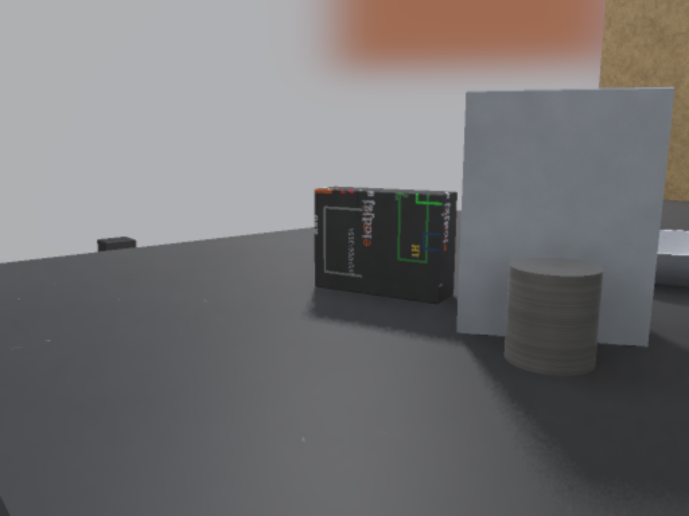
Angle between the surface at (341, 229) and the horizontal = 90°
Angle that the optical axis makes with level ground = 11°
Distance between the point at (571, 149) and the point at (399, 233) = 14 centimeters
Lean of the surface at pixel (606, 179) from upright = 0°
